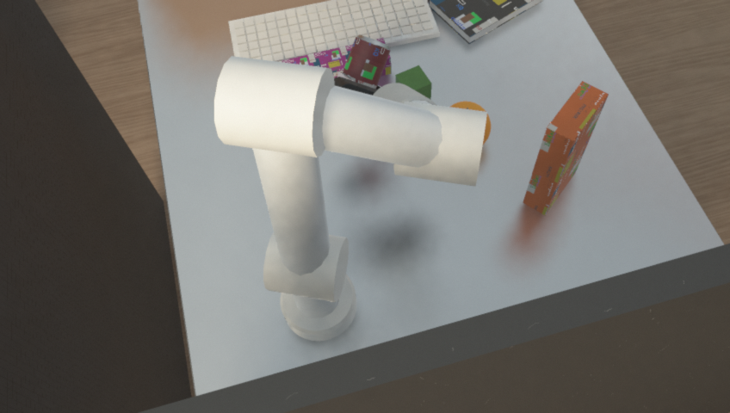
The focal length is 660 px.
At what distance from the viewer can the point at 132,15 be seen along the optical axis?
2.560 metres

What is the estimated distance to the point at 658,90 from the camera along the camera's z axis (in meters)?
2.252

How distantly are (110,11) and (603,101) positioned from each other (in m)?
2.255

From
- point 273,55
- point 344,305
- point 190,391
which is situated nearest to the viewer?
point 344,305

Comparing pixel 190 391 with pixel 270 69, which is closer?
pixel 270 69

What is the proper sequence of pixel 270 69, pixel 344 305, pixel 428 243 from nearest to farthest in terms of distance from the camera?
pixel 270 69 < pixel 344 305 < pixel 428 243

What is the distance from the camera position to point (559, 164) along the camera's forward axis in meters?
0.865

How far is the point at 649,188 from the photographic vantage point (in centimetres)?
99.2

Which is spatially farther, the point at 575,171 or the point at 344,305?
the point at 575,171

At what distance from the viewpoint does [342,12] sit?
118.1cm

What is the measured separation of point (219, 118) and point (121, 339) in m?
0.961

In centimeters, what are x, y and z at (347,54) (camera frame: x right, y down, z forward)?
(-2.9, -25.3, 110.0)

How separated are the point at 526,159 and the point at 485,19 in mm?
287

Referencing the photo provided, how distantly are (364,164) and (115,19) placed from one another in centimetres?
191.3

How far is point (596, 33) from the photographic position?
239.1cm

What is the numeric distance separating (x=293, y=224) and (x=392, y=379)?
1.218 feet

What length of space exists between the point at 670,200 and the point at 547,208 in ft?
0.616

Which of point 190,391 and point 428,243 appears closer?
point 428,243

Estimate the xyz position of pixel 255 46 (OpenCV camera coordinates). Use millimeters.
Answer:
(-191, -279, 1151)

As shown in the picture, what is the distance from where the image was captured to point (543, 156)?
872 mm

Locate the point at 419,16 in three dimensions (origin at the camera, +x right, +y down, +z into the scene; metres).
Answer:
(0.097, -0.336, 1.166)

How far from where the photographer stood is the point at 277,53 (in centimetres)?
114.0

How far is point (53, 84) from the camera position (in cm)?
136.7
